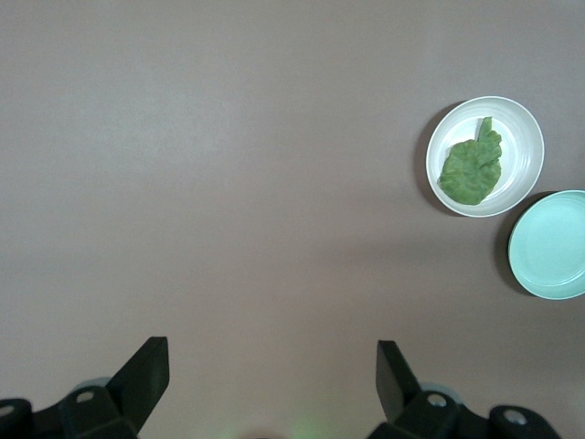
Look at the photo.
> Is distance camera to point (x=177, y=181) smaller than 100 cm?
Yes.
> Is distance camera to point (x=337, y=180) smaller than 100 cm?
Yes.
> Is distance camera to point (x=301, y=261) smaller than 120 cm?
Yes.
